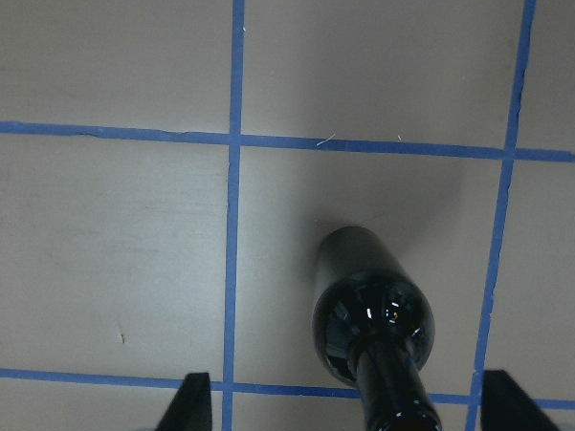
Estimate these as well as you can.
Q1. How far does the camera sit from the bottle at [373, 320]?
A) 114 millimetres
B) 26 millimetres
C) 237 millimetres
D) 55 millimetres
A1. C

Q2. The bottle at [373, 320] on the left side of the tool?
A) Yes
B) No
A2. B

